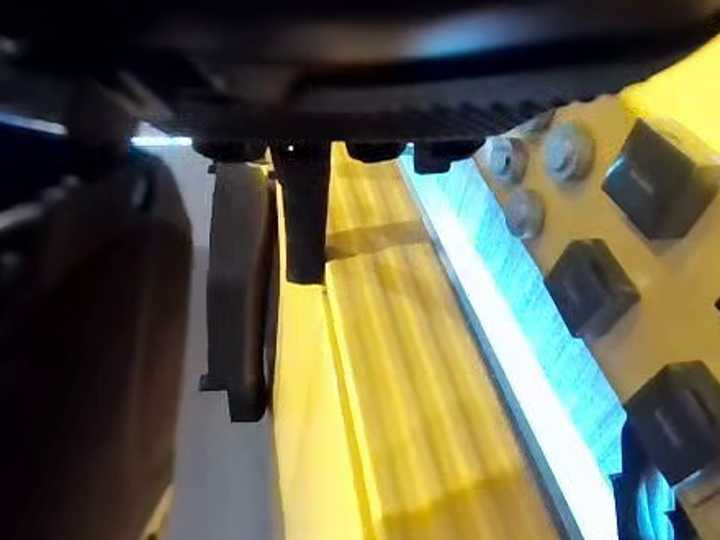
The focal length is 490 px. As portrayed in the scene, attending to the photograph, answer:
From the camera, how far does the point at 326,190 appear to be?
0.429 feet

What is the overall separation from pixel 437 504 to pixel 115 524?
6.2 centimetres

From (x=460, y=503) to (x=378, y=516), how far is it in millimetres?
16

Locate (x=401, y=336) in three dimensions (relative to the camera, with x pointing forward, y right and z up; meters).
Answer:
(0.130, 0.011, -0.017)

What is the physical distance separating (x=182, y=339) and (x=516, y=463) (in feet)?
0.258

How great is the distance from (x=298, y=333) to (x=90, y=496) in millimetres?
104

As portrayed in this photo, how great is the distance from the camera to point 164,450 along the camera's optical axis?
2.76 inches

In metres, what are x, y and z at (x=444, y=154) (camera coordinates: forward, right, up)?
(0.113, 0.019, 0.026)

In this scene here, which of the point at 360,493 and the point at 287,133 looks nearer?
the point at 287,133

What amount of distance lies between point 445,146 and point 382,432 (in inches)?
2.51

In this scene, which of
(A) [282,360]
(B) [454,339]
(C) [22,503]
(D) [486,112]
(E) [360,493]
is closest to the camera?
(C) [22,503]

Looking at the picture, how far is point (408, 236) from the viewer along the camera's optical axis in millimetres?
166

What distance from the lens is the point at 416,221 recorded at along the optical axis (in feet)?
0.567

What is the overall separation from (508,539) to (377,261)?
0.081 m

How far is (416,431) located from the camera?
0.356 ft

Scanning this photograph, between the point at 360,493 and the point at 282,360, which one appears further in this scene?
the point at 282,360

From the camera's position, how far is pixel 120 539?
0.205 feet

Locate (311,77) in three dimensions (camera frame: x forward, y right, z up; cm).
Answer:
(5.6, -0.6, 2.2)

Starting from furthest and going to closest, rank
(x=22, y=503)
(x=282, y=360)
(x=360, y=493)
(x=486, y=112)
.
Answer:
(x=282, y=360) > (x=360, y=493) > (x=486, y=112) > (x=22, y=503)

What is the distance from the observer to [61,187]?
47 millimetres

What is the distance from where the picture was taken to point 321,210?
0.462ft

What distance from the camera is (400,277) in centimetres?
15.1

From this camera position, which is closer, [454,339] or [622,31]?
[622,31]
